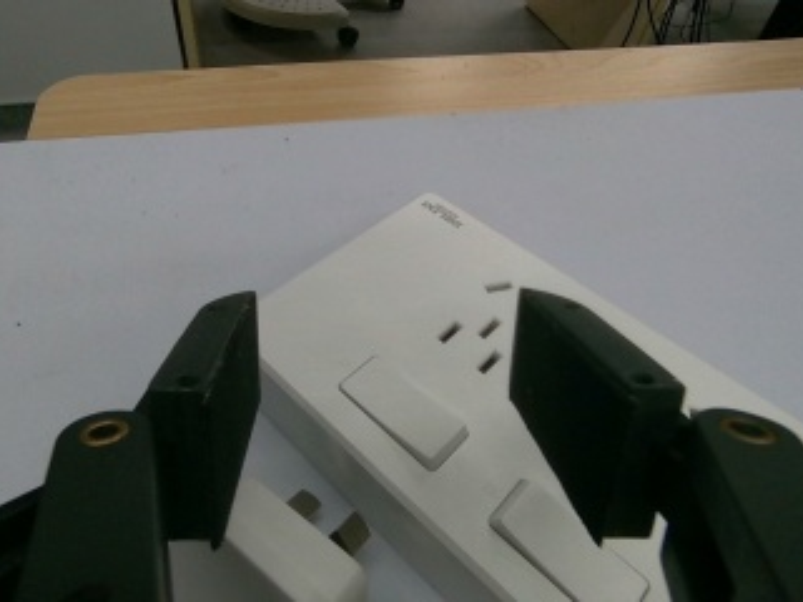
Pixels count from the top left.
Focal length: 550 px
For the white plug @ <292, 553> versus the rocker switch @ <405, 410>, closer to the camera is the white plug.
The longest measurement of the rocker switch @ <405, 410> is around 3.0 centimetres.
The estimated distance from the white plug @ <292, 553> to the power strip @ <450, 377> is 5.9 centimetres.
